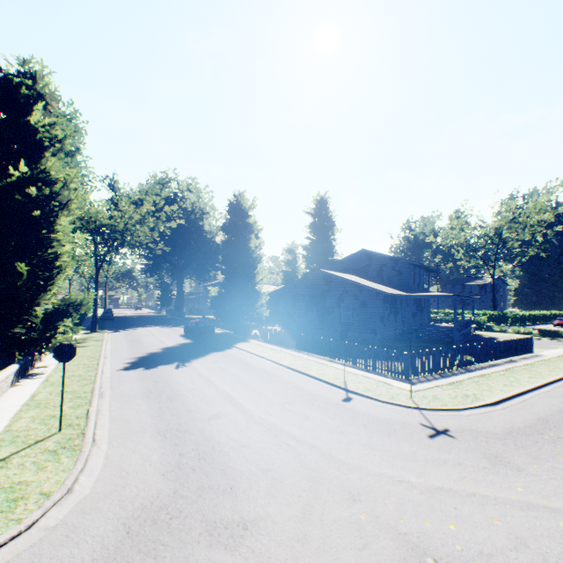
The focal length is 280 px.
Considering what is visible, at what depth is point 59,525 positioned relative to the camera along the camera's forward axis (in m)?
4.51

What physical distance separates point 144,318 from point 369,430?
5386 centimetres

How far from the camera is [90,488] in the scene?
539cm

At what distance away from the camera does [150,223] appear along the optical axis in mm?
34344

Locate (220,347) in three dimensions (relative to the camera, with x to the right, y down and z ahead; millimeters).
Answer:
(-4748, 5157, 21859)

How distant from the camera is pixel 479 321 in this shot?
38812 millimetres

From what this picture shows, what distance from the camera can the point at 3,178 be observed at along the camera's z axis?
1301 centimetres

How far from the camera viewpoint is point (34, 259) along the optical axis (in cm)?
1444

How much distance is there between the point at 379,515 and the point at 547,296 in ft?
316

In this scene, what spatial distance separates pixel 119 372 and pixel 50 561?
1138 centimetres

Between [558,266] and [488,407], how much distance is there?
96.4 m

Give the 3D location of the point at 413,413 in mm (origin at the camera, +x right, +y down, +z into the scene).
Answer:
(4318, 4347, 9242)

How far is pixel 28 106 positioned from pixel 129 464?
1754 centimetres

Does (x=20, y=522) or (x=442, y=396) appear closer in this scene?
(x=20, y=522)

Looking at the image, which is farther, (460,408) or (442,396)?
(442,396)

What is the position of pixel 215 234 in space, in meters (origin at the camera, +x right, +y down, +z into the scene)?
(-13.51, -9.57, 57.25)

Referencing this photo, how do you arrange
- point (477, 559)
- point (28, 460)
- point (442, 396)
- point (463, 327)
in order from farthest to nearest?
point (463, 327) → point (442, 396) → point (28, 460) → point (477, 559)

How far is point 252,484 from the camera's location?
18.3 feet

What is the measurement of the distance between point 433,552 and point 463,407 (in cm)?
684

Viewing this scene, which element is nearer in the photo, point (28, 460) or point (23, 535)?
point (23, 535)

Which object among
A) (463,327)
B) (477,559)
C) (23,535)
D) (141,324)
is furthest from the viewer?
(141,324)

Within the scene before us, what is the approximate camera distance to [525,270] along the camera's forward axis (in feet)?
250

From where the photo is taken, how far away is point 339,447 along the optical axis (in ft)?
23.1
